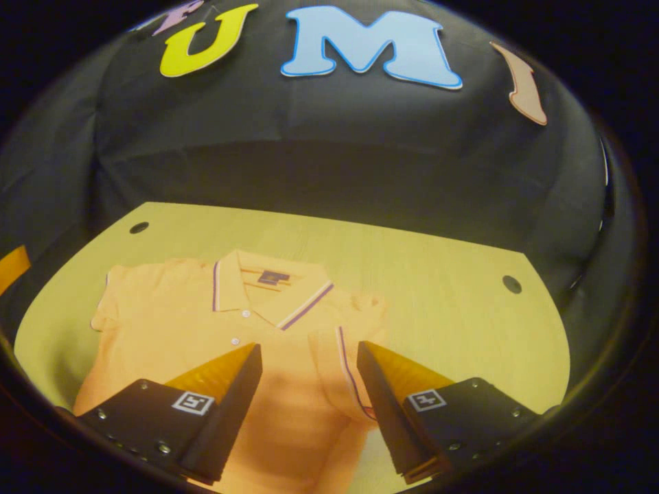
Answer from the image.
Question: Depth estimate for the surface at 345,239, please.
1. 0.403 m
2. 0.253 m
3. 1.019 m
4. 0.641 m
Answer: 1. 0.403 m

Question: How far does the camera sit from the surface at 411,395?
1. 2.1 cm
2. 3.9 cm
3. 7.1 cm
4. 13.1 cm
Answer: 3. 7.1 cm

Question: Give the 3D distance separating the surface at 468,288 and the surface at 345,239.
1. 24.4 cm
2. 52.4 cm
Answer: 1. 24.4 cm

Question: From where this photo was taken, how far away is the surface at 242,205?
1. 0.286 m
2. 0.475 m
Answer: 2. 0.475 m

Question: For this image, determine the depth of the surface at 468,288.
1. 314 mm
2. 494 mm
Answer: 1. 314 mm

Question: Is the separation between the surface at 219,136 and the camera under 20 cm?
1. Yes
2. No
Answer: 2. No

